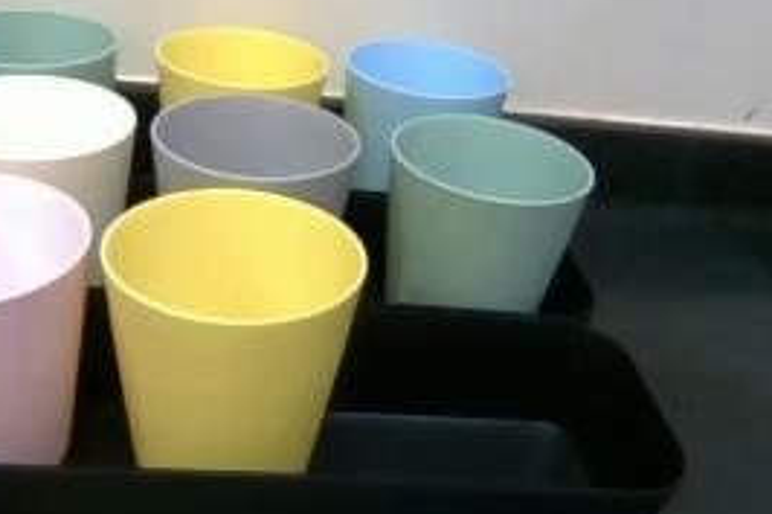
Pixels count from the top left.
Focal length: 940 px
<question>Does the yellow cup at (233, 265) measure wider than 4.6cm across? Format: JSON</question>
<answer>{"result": true}</answer>
